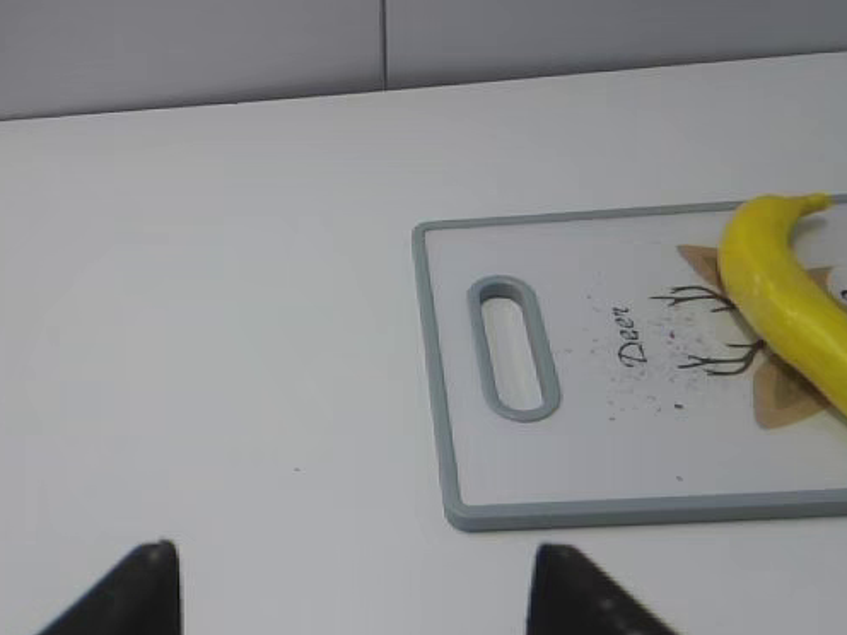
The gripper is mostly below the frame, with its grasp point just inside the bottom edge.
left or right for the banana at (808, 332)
Right

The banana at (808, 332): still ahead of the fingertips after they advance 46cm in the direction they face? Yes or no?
No

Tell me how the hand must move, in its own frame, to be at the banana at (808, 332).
Right: 23.1cm / down: 5.2cm / forward: 30.5cm

